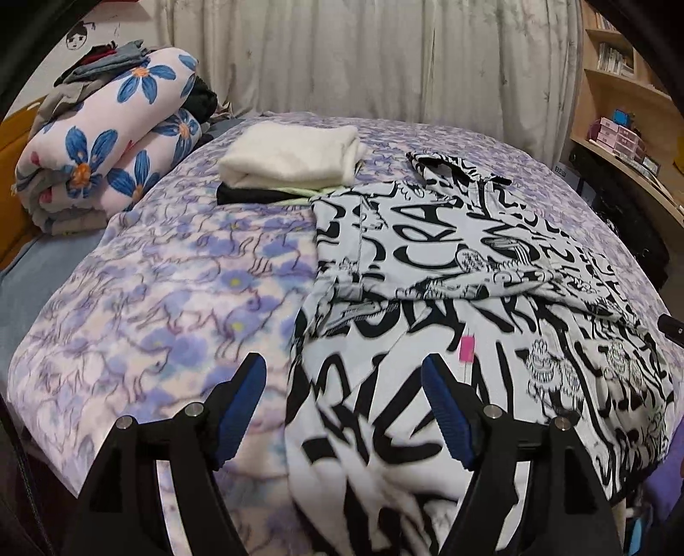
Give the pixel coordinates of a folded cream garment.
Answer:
(291, 156)

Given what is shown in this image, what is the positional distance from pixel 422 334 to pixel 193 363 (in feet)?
0.732

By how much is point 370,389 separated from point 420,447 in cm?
6.6

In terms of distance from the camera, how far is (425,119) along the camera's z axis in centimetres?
114.0

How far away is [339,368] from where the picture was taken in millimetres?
223

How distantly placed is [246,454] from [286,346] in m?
0.110

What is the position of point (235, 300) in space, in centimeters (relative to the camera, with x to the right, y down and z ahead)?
(-11.9, 1.2, 28.3)

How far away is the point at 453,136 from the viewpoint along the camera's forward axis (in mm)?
938

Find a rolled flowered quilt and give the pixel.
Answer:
(107, 141)

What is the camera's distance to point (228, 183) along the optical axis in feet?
1.488

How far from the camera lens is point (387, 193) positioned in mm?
444

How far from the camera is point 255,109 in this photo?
1.130 metres

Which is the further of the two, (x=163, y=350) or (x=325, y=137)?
(x=325, y=137)

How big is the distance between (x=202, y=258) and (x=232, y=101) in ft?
4.058

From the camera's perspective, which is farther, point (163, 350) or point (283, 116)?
point (283, 116)

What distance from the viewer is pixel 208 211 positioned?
43.1cm

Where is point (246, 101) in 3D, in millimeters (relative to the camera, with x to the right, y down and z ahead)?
(-494, -1001, 1066)

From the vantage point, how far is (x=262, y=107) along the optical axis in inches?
44.51

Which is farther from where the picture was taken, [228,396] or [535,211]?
[535,211]
